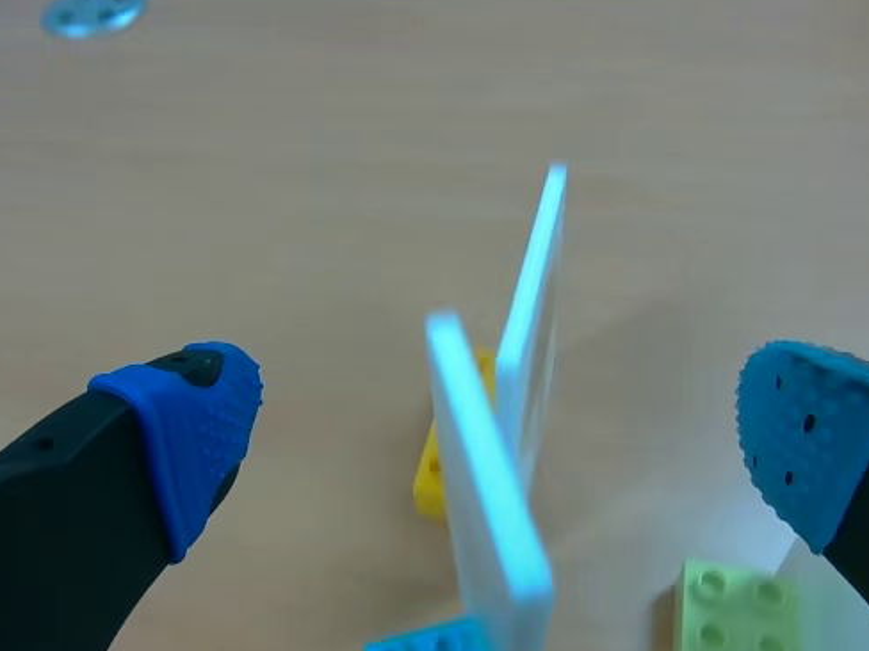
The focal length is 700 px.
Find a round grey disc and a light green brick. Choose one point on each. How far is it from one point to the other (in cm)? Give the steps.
Round grey disc: pixel (100, 9), depth ≈ 51.6 cm
Light green brick: pixel (736, 614), depth ≈ 20.0 cm
Difference in the image plane ≈ 47.2 cm
Depth difference = 51.6 - 20.0 = 31.6 cm
Distance = √(difference in the image plane² + depth difference²) = √(47.2² + 31.6²) = 56.8 cm
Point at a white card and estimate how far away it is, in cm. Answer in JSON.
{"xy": [522, 374], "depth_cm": 17.1}
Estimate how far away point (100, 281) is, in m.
0.334
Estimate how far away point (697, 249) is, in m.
0.327
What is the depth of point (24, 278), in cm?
33.8
